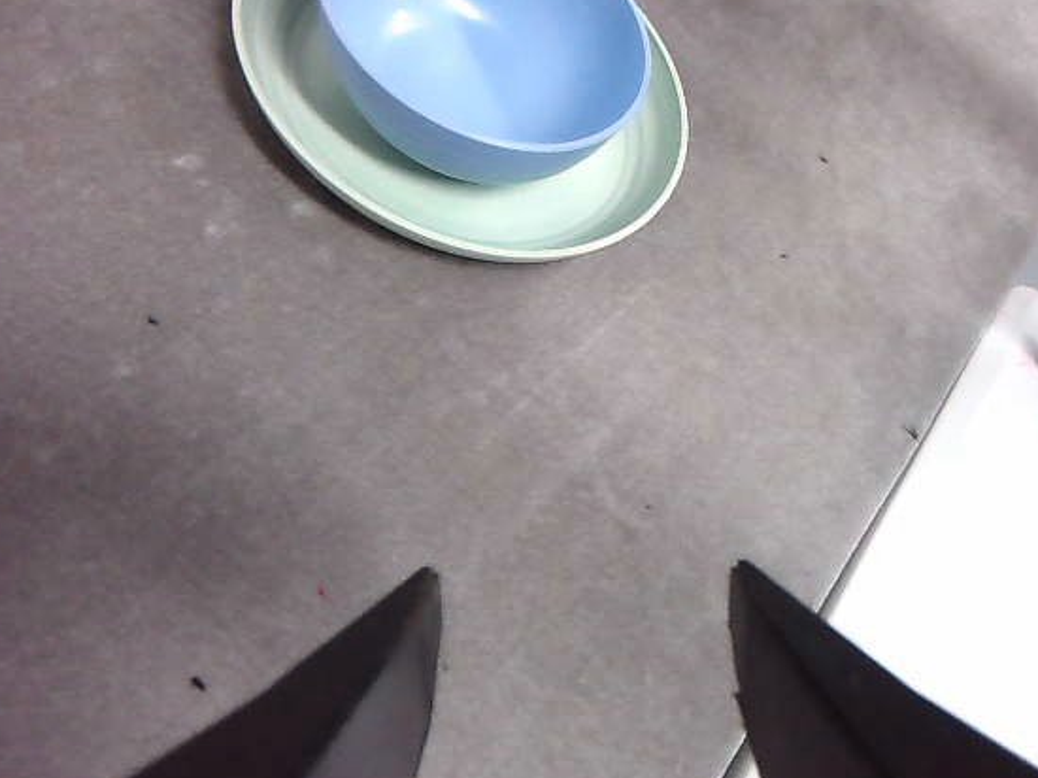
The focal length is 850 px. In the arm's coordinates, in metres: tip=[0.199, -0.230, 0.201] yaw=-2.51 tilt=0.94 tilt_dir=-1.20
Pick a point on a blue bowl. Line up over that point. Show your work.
Blue bowl: pixel (484, 48)
Spot straight below the gripper: (403, 758)
Gap right in the picture ≈ 0.002 m
Gap up in the picture ≈ 0.304 m
Picture right, in the arm's axes = (cos(yaw), sin(yaw)) = (cos(-2.51), sin(-2.51)) = (-0.807, -0.590)
Picture up, in the arm's axes = (-sin(yaw), cos(yaw)) = (0.590, -0.807)
Move = gap right × picture right + gap up × picture up = 0.002 × (-0.807, -0.590) + 0.304 × (0.590, -0.807) = (0.178, -0.247) m
Target = tip + move = (0.199, -0.230) + (0.178, -0.247) = (0.377, -0.477) m
Distance to move = √(0.178² + (-0.247)²) = 0.304 m
Already lined up (within 0.02 m)? 0.304 ≥ 0.02, so no
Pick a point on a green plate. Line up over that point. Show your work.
Green plate: pixel (538, 214)
Spot straight below the gripper: (403, 758)
Gap right in the picture ≈ 0.033 m
Gap up in the picture ≈ 0.221 m
Picture right, in the arm's axes = (cos(yaw), sin(yaw)) = (cos(-2.51), sin(-2.51)) = (-0.807, -0.590)
Picture up, in the arm's axes = (-sin(yaw), cos(yaw)) = (0.590, -0.807)
Move = gap right × picture right + gap up × picture up = 0.033 × (-0.807, -0.590) + 0.221 × (0.590, -0.807) = (0.104, -0.198) m
Target = tip + move = (0.199, -0.230) + (0.104, -0.198) = (0.303, -0.428) m
Distance to move = √(0.104² + (-0.198)²) = 0.224 m
Already lined up (within 0.02 m)? 0.224 ≥ 0.02, so no
